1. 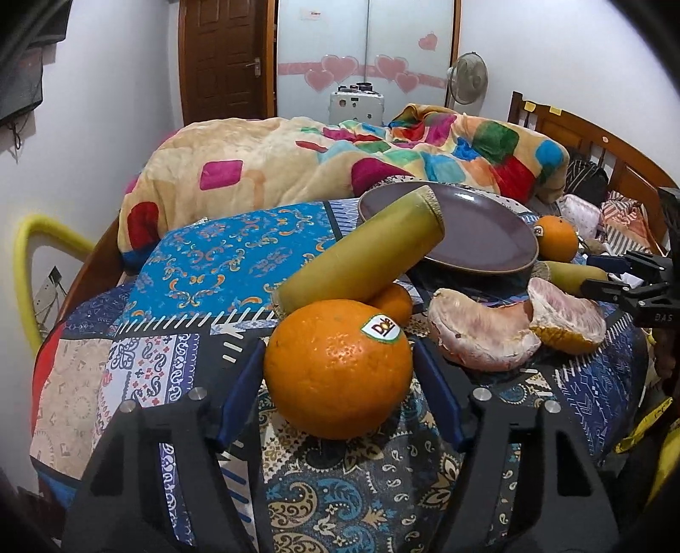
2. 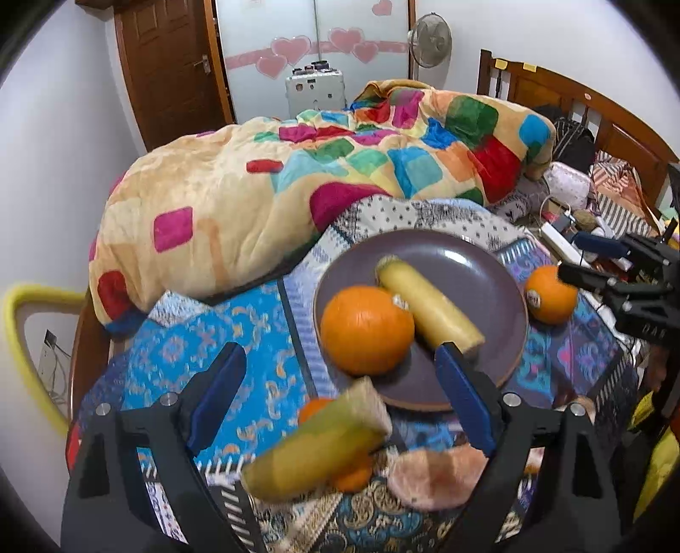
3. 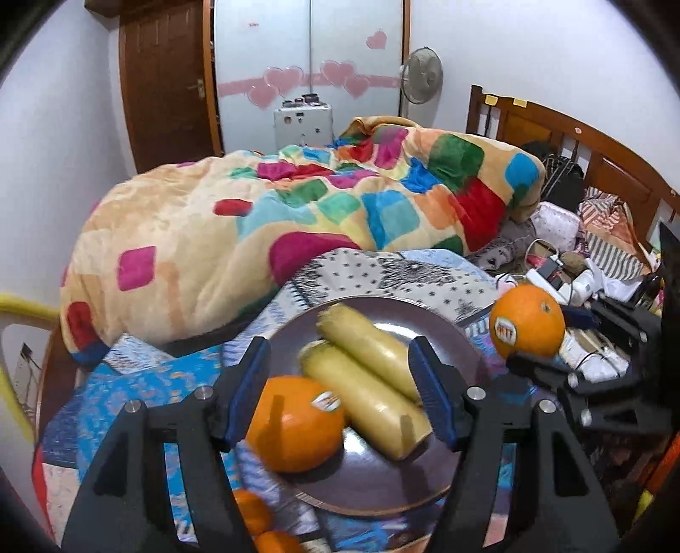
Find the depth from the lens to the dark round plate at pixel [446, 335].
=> The dark round plate at pixel [446, 335] lies at roughly 9 inches from the camera.
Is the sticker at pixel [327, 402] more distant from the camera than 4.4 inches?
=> yes
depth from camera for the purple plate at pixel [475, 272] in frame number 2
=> The scene depth at the purple plate at pixel [475, 272] in frame number 2 is 10 inches.
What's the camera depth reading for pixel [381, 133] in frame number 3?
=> The distance from the camera to pixel [381, 133] in frame number 3 is 32 inches.
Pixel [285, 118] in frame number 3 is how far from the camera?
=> The estimated depth of pixel [285, 118] in frame number 3 from the camera is 53 inches.
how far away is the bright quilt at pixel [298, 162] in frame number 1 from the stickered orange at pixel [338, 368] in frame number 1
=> The distance separating the stickered orange at pixel [338, 368] in frame number 1 and the bright quilt at pixel [298, 162] in frame number 1 is roughly 19 inches.
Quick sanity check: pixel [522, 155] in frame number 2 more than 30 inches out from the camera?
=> no
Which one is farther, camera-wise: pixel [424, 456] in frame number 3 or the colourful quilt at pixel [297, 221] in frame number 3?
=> For pixel [424, 456] in frame number 3 versus the colourful quilt at pixel [297, 221] in frame number 3, the deeper object is the colourful quilt at pixel [297, 221] in frame number 3.
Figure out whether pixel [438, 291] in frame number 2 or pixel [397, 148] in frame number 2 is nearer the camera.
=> Of pixel [438, 291] in frame number 2 and pixel [397, 148] in frame number 2, the one nearer the lens is pixel [438, 291] in frame number 2.
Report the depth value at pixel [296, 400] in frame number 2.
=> From where the picture was taken, pixel [296, 400] in frame number 2 is about 7 inches away.
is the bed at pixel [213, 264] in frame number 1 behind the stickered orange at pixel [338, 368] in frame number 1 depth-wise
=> yes
